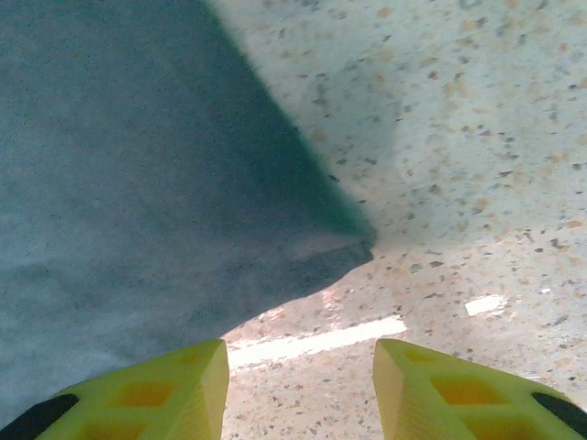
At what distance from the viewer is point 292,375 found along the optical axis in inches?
5.43

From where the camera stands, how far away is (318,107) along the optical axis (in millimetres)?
105

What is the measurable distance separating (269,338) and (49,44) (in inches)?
4.78

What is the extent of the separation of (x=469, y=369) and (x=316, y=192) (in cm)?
6.4

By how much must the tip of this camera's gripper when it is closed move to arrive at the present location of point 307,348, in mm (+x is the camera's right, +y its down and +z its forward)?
(3, 12, 40)

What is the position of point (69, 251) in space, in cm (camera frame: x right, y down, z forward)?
(-8.5, 1.1, 13.4)

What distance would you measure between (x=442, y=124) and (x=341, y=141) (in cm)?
2.9

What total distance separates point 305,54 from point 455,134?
48 millimetres

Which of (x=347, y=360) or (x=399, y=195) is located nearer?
(x=399, y=195)

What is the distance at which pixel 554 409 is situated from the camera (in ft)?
0.19

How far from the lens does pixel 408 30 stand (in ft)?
0.31

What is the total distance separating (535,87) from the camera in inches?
3.74

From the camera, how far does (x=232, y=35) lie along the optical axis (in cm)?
10.2

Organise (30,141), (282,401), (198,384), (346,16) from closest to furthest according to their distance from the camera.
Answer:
(198,384) → (346,16) → (30,141) → (282,401)

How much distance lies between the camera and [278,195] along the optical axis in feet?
0.38

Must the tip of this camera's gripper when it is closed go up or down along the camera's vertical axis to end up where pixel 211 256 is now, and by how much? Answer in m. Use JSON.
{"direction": "up", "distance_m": 0.023}

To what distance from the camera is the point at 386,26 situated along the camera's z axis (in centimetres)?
9.6

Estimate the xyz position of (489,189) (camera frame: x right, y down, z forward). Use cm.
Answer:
(5.7, -1.0, 10.5)

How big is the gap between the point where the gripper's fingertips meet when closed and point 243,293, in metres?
0.04

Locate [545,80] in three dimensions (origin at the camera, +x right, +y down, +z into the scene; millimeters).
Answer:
(66, -38, 94)

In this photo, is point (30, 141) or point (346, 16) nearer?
point (346, 16)

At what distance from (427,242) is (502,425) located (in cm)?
6.2

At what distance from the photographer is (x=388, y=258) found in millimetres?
117

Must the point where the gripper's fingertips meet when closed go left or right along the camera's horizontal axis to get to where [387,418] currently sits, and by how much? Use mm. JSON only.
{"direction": "right", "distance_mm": 20}

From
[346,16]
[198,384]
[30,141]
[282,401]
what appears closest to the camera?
[198,384]

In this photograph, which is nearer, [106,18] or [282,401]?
[106,18]

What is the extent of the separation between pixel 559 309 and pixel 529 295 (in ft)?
0.03
